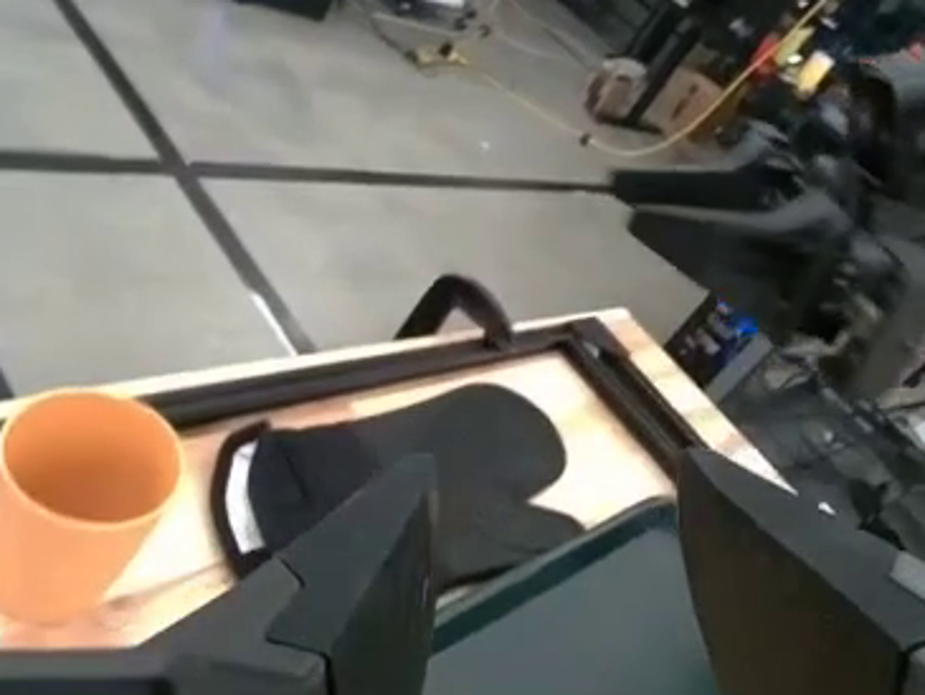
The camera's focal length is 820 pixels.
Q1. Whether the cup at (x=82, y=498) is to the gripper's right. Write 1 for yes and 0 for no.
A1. 0

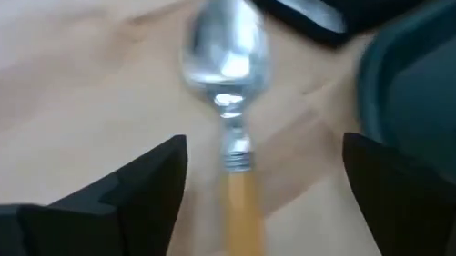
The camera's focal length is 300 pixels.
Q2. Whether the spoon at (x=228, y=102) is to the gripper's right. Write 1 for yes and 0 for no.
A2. 0

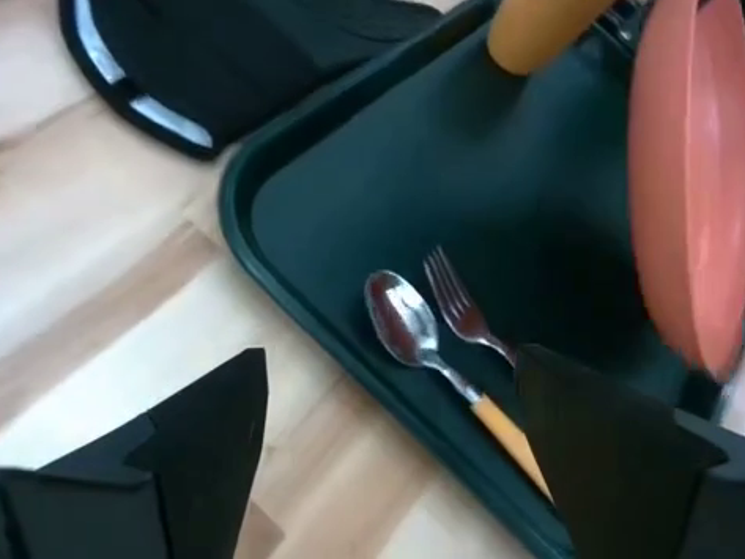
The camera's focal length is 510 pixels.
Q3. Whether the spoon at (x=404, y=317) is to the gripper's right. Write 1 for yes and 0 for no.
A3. 1

